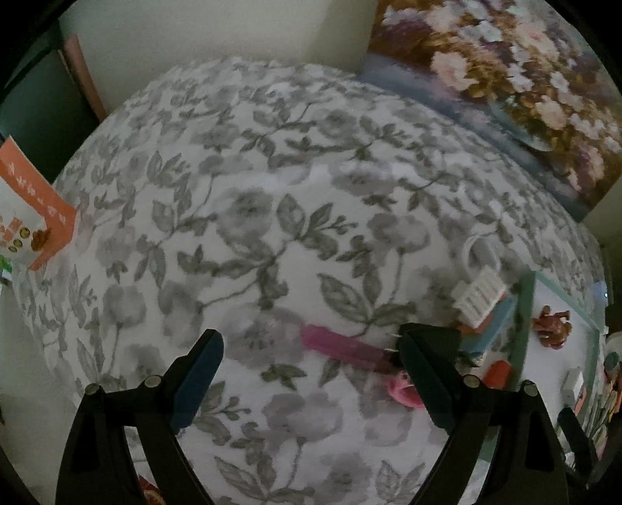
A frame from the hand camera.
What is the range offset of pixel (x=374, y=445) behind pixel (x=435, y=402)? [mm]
Around 90 millimetres
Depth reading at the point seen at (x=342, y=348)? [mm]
Around 183 millimetres
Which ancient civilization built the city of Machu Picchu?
Machu Picchu was built by the Inca.
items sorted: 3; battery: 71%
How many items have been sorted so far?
3 items
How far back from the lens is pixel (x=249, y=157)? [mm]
Around 255 millimetres
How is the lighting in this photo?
Dim, with dark corners
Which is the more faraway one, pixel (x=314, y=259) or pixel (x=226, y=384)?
Pixel (x=314, y=259)
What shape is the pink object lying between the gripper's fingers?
Long and narrow
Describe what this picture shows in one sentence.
A dark two-fingered gripper is held over a table with a grey floral cloth, with a pink object, a white tray and various small items on the right, an orange packet on the left and a flower painting behind.
